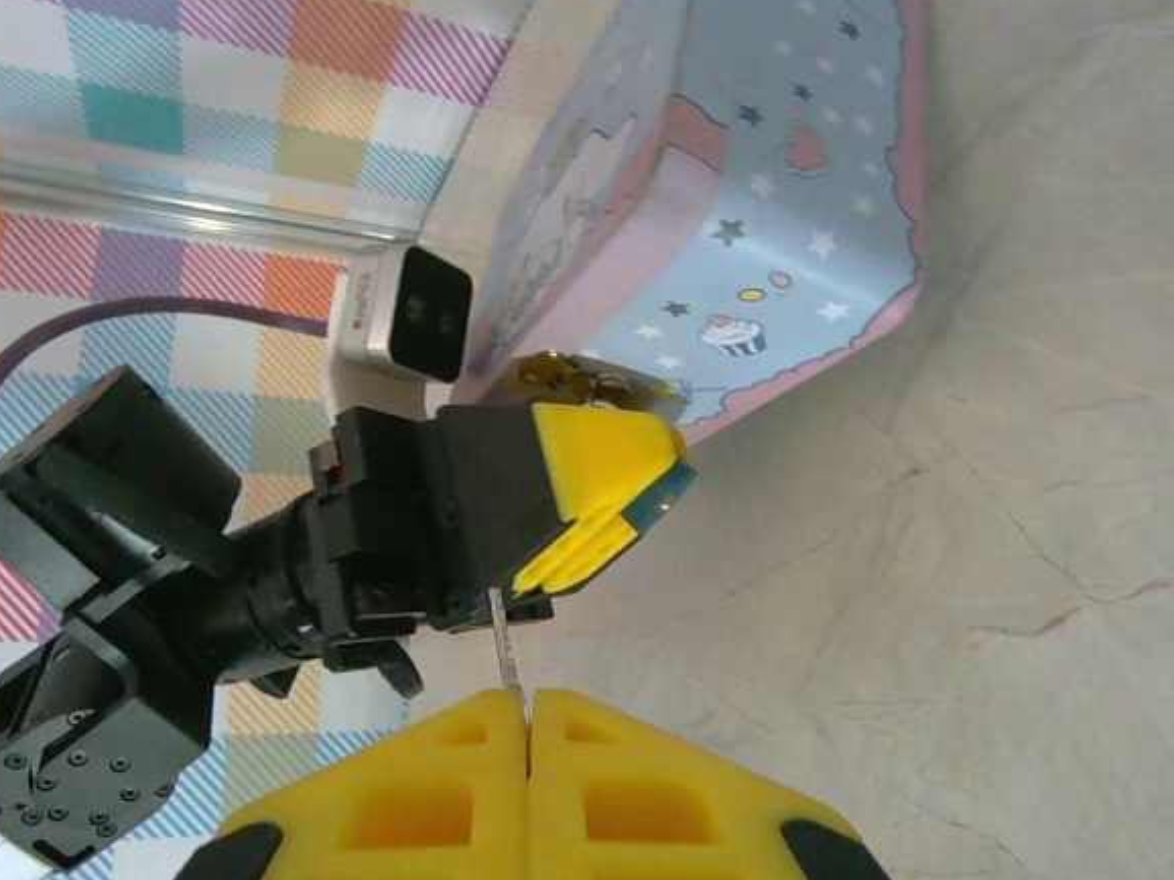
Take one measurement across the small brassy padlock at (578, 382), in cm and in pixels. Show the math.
True span ≈ 5.5 cm
Endpoints: (505, 374), (685, 395)
Span in pixels = sqrt((685 - 505)^2 + (395 - 374)^2) = 181 px
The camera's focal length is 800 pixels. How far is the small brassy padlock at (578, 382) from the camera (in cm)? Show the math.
Distance from the camera = focal length * true span / span in pixels = 800 * 5.5 / 181 = 24.3 cm
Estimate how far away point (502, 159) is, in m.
0.625
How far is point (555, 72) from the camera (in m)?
0.530
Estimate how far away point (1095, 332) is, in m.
0.180
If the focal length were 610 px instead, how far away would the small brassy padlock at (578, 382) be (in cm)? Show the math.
Distance from the camera = focal length * true span / span in pixels = 610 * 5.5 / 181 = 18.5 cm
